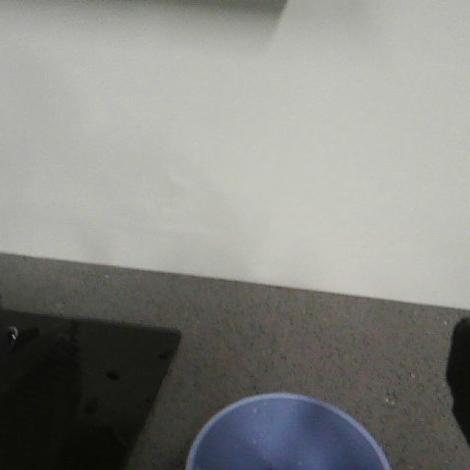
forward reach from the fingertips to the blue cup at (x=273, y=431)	94 millimeters.
